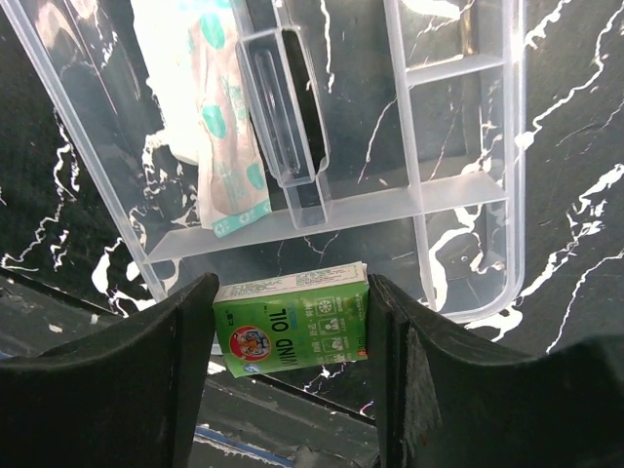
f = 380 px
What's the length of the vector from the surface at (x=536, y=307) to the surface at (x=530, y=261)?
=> Measured point to point, the surface at (x=536, y=307) and the surface at (x=530, y=261) are 2.8 cm apart.
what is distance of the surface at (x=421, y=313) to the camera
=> From the lens, the surface at (x=421, y=313) is about 9.9 cm away.
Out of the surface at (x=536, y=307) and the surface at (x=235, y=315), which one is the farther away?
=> Of the pair the surface at (x=536, y=307) and the surface at (x=235, y=315), the one farther out is the surface at (x=536, y=307).
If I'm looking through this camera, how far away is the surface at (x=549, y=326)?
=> From the viewpoint of this photo, the surface at (x=549, y=326) is 19.3 cm away.
